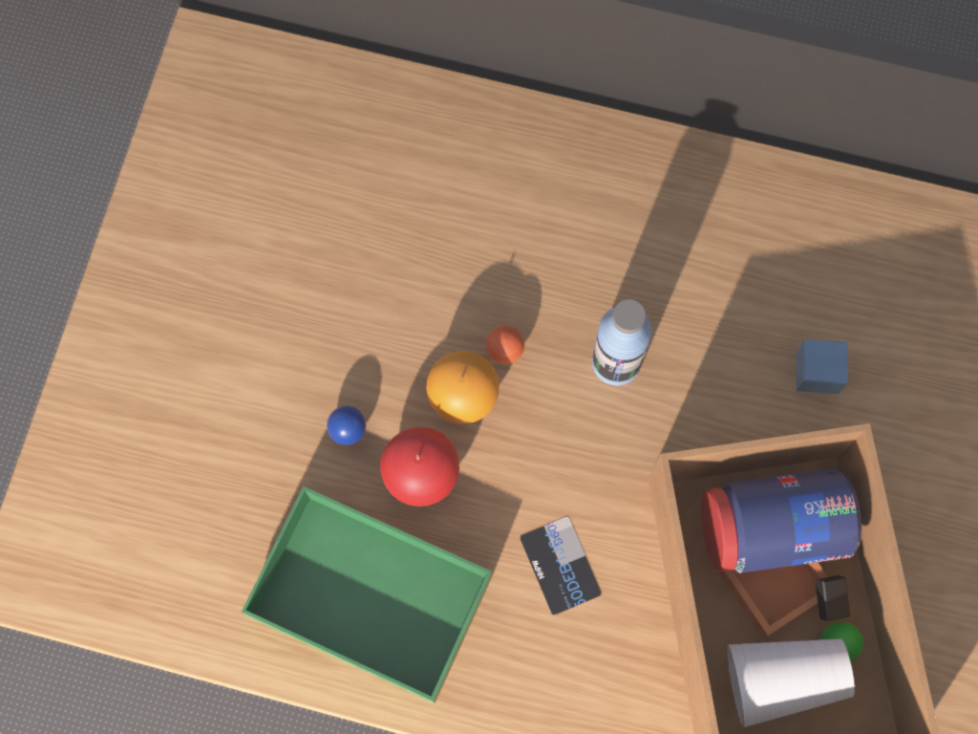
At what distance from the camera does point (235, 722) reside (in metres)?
2.303

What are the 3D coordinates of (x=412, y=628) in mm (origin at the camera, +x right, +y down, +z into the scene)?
(-76, 258, 1463)

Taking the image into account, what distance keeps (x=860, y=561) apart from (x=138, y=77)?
1654 millimetres

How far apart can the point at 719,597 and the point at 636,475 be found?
0.147 m

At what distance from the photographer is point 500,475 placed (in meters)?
1.507

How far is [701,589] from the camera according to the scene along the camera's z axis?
4.828 feet

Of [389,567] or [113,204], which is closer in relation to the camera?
[389,567]

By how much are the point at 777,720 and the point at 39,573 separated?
743 millimetres

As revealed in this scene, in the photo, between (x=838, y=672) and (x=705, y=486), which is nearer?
(x=838, y=672)

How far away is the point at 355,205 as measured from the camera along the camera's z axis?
1.589 m

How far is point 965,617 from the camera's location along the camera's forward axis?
146.5cm

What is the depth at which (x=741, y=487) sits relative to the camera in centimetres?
139.4

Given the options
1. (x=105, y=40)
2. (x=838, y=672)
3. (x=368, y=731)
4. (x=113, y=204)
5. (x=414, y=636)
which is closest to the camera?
(x=838, y=672)

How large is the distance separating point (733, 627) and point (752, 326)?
31.3 centimetres

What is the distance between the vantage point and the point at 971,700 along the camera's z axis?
4.735 ft

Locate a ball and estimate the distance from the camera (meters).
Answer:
(346, 424), 1.483 meters

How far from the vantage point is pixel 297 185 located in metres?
1.596

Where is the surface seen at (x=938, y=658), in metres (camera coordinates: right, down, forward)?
(0.441, 0.285, 1.454)
